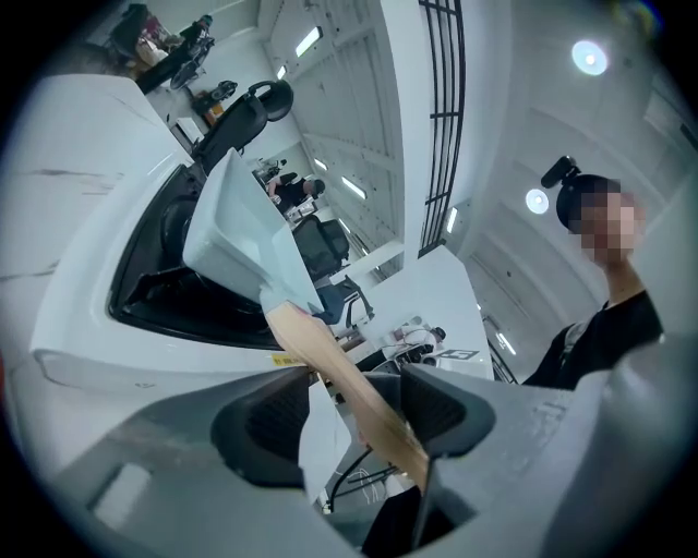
the handle @ (x=327, y=365) or point (x=309, y=239) in front = handle @ (x=327, y=365)
point (x=496, y=303) range from camera (m) = 4.17
point (x=309, y=239) distance from the handle @ (x=327, y=365) (m) = 1.28
point (x=396, y=320) vs point (x=333, y=352) farther = point (x=396, y=320)
point (x=301, y=149) depth value (m) = 4.09
